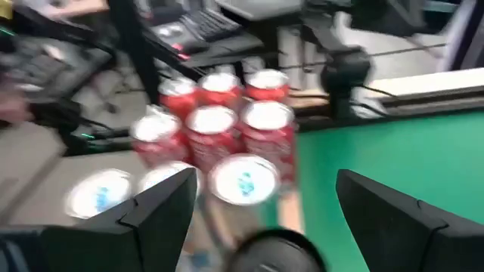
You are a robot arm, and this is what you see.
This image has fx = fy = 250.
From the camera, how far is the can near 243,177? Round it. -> 20 cm
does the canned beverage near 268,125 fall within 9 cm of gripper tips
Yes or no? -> No
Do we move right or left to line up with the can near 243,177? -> Left
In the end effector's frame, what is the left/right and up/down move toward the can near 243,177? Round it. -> 1 cm left and 5 cm down
